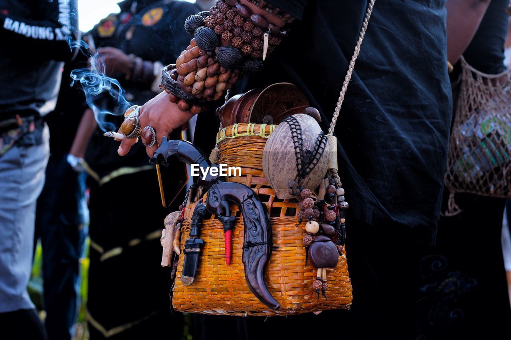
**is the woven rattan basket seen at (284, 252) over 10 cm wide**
yes

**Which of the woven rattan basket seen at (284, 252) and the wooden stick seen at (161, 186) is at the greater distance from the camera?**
the wooden stick

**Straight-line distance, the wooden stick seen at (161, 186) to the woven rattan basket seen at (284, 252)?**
29 cm

